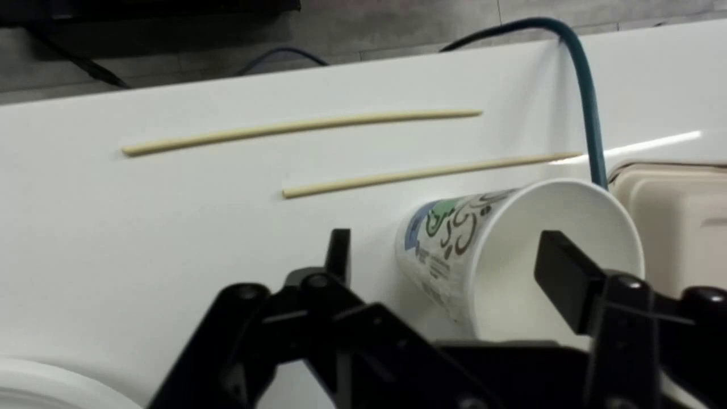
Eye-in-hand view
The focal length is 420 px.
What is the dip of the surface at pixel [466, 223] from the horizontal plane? Around 83°.
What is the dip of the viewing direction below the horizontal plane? Around 74°.
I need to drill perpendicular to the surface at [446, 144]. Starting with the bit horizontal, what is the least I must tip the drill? Around 90°.
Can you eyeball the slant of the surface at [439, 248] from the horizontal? Around 83°.
